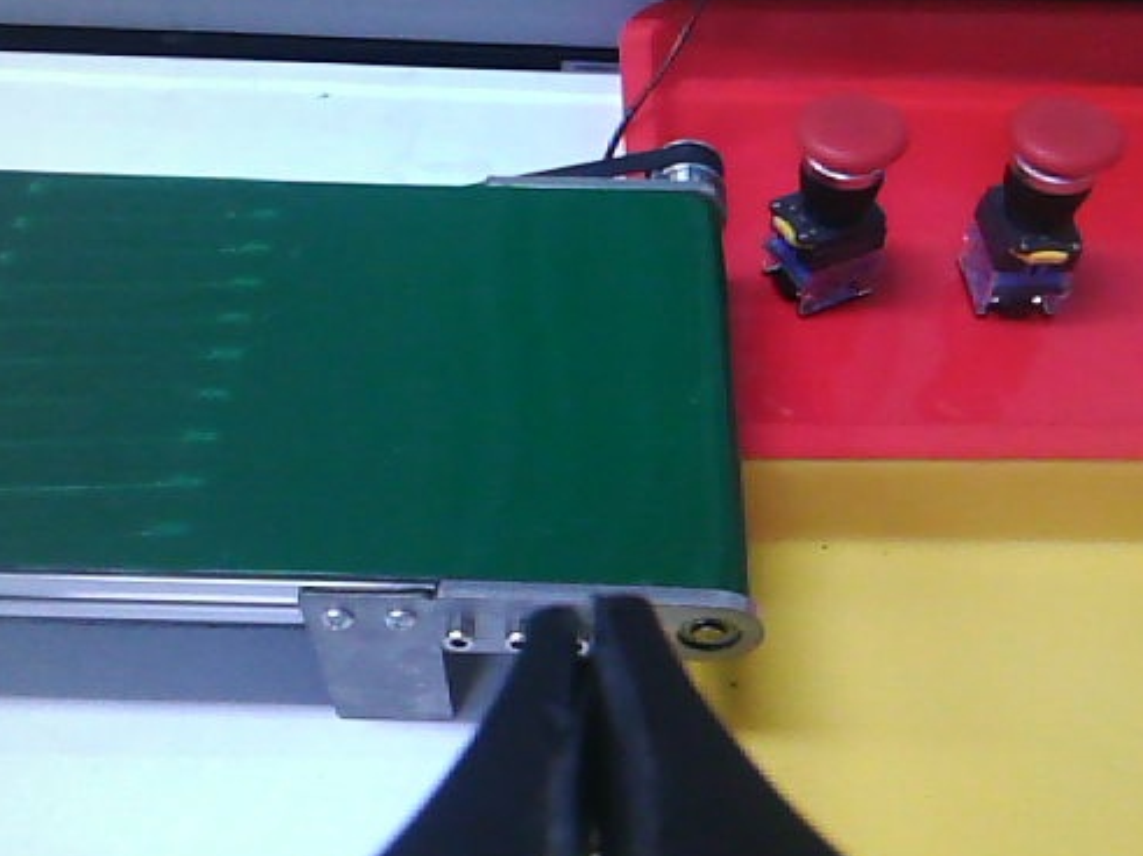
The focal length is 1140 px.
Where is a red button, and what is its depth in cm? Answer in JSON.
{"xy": [855, 133], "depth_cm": 38.1}
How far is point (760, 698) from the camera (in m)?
0.333
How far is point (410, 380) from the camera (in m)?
0.321
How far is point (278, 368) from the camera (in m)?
0.323
